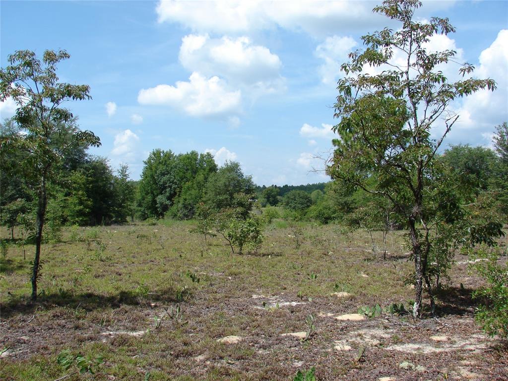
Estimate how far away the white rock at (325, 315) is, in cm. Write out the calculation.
Edges: (318, 315), (334, 315)
Actual size: about 31.0 cm
Apparent size = 334 - 318 = 16 px
Focal length: about 370 px
Depth = focal length * actual size / apparent size = 370 * 31.0 / 16 = 716.9 cm
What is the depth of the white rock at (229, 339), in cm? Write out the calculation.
Edges: (217, 340), (242, 340)
Actual size: about 39.9 cm
Apparent size = 242 - 217 = 25 px
Depth = focal length * actual size / apparent size = 370 * 39.9 / 25 = 590.5 cm
